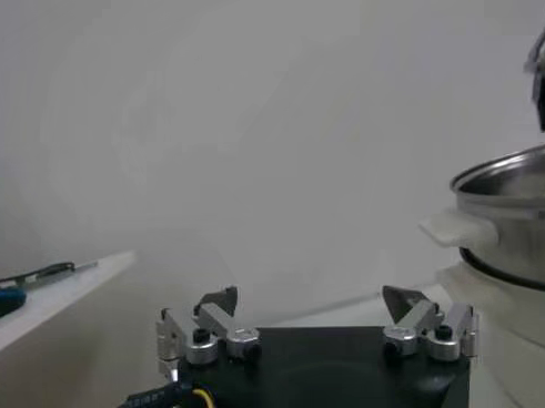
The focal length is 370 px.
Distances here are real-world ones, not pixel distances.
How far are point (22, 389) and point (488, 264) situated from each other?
2.963 feet

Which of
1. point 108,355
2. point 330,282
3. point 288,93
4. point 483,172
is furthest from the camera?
point 108,355

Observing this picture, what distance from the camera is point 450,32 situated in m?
0.581

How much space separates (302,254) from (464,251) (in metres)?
0.344

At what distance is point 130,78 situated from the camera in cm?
63.9

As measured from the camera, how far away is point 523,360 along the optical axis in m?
0.297

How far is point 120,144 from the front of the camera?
2.165ft

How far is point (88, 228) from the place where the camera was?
0.693m

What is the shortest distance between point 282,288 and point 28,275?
39.6 centimetres

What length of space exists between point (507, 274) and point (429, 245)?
36.8 centimetres

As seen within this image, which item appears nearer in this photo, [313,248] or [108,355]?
[313,248]

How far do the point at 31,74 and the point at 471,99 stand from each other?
0.755 meters

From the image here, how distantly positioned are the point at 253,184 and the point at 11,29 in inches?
19.21

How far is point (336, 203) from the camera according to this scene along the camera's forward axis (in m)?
0.643

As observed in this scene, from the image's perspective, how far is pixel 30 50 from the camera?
646 mm

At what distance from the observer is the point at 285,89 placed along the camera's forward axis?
61.9cm

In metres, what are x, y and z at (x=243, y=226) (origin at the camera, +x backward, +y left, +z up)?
(-0.666, 0.051, -0.041)

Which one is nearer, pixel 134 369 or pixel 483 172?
pixel 483 172

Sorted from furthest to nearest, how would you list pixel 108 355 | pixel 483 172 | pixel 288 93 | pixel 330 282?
1. pixel 108 355
2. pixel 330 282
3. pixel 288 93
4. pixel 483 172

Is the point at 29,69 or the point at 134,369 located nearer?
the point at 29,69

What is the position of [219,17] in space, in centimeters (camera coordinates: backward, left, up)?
(-61.1, 8.8, 31.0)

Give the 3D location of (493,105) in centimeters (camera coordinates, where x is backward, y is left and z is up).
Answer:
(-58.9, -37.0, 16.5)

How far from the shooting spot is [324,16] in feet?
1.957
